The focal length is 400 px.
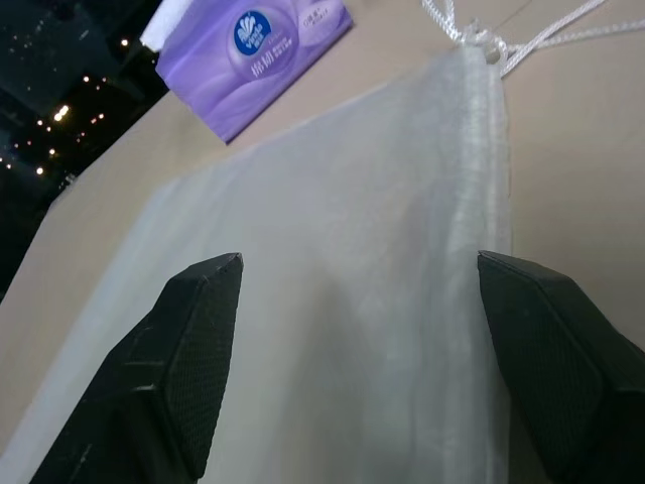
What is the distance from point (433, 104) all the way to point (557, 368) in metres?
0.12

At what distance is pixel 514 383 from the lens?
79 millimetres

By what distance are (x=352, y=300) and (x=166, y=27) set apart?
24.2 centimetres

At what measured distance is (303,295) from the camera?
0.14 m

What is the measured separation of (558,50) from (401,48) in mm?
87

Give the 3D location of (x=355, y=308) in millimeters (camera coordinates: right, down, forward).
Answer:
(10, 20, 121)

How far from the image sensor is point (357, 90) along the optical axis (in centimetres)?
20.7

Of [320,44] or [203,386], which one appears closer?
[203,386]

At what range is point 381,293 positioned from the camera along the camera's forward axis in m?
0.12

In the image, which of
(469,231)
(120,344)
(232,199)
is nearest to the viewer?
(120,344)

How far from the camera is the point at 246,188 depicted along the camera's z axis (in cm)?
21.4

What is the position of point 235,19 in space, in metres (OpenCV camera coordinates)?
(-0.052, -0.134, 0.235)

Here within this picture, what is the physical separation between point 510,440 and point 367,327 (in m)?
0.05

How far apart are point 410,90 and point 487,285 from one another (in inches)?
4.26

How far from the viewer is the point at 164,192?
296mm

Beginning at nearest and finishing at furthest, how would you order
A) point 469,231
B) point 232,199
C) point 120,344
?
point 120,344
point 469,231
point 232,199

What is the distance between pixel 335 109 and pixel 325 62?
0.07m

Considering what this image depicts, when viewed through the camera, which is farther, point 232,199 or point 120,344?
point 232,199

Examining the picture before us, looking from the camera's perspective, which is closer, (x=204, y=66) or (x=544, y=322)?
(x=544, y=322)

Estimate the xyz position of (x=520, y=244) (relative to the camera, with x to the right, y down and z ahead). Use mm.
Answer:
(51, 0, 101)

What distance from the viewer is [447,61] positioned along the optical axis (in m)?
0.17

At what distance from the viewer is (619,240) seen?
8.7cm

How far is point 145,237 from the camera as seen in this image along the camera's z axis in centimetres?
26.6
